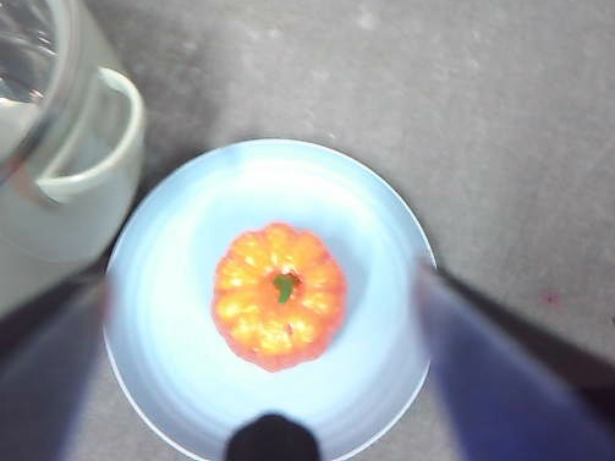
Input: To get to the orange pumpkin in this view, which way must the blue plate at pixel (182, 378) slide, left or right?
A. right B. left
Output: A
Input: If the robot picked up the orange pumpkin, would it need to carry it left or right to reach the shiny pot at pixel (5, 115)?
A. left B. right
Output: A
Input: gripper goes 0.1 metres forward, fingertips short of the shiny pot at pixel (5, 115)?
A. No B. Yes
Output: B
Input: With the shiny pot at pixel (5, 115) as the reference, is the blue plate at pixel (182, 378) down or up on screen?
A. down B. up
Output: A
